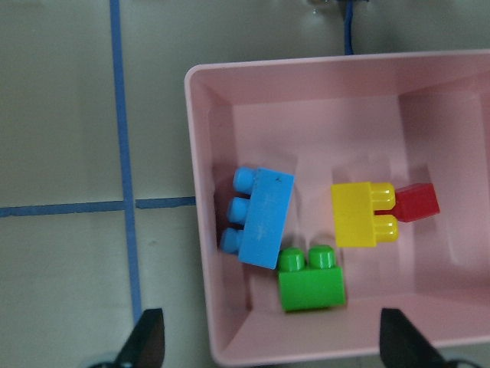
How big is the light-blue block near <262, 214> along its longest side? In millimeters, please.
It comes to about 92 millimeters.
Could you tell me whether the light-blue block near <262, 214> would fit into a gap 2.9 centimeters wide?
no
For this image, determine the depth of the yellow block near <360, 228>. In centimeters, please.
Looks like 34.5 centimeters.
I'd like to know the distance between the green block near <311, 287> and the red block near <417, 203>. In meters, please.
They're about 0.133 meters apart.
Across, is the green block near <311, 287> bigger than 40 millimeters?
yes
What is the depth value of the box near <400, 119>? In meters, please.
0.396 meters, roughly.
